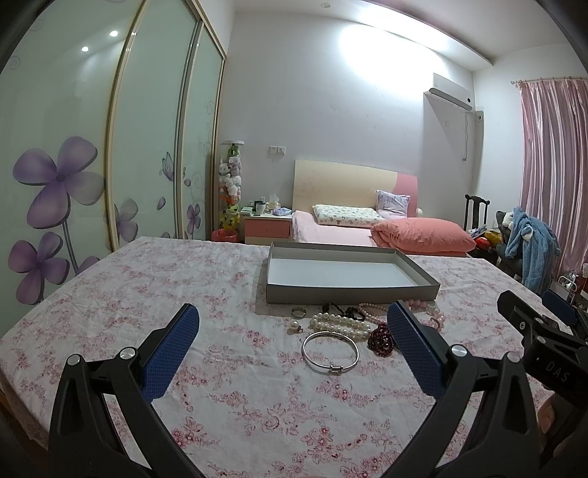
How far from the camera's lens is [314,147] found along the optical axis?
232.6 centimetres

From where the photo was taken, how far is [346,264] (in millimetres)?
521

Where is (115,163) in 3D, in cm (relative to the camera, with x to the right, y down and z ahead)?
(-83.6, -35.4, 77.6)

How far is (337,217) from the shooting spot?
203.8 centimetres

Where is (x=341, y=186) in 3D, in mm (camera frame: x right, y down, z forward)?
(524, -571, 2381)

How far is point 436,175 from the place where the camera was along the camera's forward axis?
2.46 m

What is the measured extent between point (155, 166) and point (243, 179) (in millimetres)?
1263

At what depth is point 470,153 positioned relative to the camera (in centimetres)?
238.9

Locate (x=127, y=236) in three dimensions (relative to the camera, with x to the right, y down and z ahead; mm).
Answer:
(-864, -12, 951)

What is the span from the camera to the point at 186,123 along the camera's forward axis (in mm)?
1405

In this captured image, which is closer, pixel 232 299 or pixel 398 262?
pixel 232 299

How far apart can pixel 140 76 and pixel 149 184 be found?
0.66m

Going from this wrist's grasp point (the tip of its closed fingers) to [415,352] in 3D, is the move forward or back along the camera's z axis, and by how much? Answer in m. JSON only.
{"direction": "back", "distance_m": 0.057}

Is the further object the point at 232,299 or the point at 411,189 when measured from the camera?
the point at 411,189

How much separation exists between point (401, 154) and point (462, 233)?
144.9 centimetres

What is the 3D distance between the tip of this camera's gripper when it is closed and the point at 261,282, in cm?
29.6

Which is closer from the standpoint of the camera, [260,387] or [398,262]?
[260,387]

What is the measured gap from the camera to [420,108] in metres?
2.21

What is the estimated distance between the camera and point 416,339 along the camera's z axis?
0.243 ft

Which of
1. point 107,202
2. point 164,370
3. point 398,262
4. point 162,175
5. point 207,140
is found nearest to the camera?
point 164,370

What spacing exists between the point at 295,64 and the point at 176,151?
171.2 centimetres

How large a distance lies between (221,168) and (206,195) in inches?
12.73

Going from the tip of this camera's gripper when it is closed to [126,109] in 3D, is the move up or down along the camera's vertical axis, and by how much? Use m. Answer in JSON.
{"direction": "up", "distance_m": 0.671}

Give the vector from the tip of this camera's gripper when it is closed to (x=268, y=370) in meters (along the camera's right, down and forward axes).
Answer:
(-0.027, 0.112, 0.091)

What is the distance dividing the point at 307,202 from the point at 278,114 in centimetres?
103.5

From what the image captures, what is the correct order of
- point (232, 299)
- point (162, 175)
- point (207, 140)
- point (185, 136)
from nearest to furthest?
point (232, 299) < point (162, 175) < point (185, 136) < point (207, 140)

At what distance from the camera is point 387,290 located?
1.160 ft
